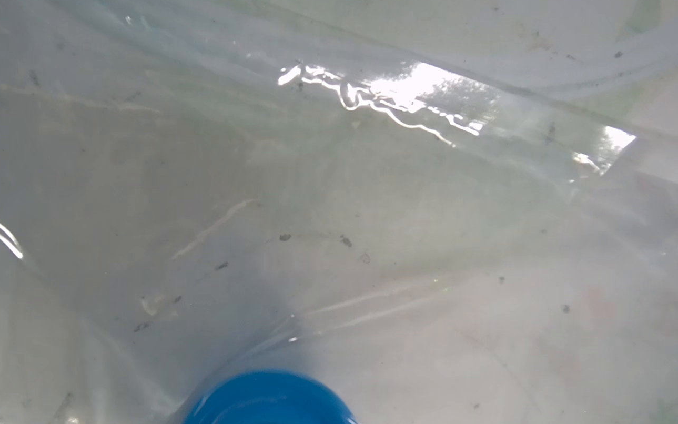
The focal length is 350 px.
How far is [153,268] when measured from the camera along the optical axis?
9.9cm

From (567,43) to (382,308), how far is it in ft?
0.371

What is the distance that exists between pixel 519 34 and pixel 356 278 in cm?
10.0

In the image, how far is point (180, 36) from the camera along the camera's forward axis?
0.104m

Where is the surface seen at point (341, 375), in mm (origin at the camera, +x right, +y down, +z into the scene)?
(0, 52, 119)

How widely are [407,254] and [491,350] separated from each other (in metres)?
0.047

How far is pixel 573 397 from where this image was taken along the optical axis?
0.496ft

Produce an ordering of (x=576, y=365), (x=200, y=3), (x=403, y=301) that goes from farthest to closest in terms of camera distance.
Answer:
1. (x=576, y=365)
2. (x=403, y=301)
3. (x=200, y=3)

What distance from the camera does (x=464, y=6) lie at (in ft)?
0.451

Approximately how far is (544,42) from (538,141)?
3.3 cm

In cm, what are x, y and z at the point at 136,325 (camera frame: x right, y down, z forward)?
(-6.2, 3.3, 9.7)

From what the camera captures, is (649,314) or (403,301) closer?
(403,301)

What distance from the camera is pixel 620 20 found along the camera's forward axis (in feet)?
0.523

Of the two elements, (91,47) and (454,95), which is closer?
(91,47)

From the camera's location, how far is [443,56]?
134 millimetres

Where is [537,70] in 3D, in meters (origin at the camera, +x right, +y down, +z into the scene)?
(0.069, -0.047, 0.147)

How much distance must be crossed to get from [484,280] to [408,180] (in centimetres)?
4.4

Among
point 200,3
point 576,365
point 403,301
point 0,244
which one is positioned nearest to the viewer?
point 0,244

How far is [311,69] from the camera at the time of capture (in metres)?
0.118

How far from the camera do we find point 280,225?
113 millimetres

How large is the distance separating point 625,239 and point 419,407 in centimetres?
10.2

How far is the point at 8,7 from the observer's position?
3.44 inches
